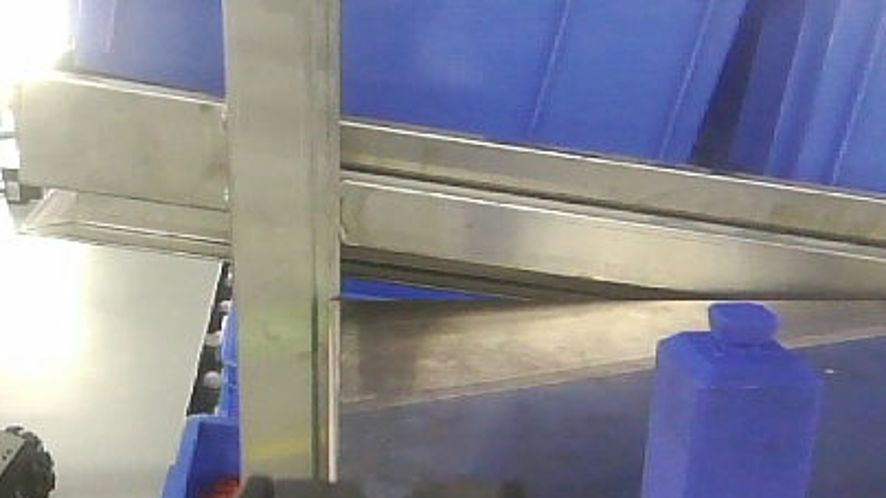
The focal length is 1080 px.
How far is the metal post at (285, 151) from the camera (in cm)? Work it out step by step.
Real span: about 6.1 cm
Endpoints: (229, 151), (336, 151)
Span in the image = 336 - 229 = 107 px
Depth = focal length * real span / span in the image = 1080 * 6.1 / 107 = 61.6 cm
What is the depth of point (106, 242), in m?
0.696
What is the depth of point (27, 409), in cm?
231.1
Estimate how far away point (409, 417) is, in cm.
50.1
